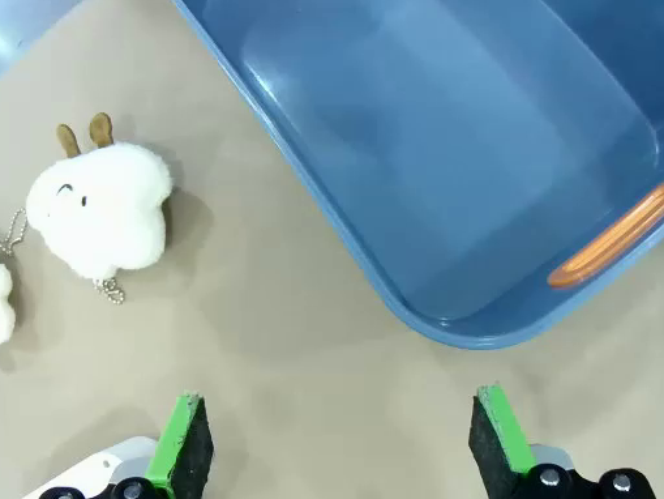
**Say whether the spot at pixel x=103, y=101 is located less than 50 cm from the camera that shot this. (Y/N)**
Y

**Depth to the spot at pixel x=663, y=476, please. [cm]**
Approximately 20.4 cm.

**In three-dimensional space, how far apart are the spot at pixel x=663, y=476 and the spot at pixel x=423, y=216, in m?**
approx 0.210 m

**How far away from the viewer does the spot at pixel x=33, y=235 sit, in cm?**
Looks like 28.0 cm.

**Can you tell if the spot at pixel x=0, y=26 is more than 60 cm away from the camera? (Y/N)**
Y

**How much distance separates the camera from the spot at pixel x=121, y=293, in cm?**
It's 26.3 cm away.

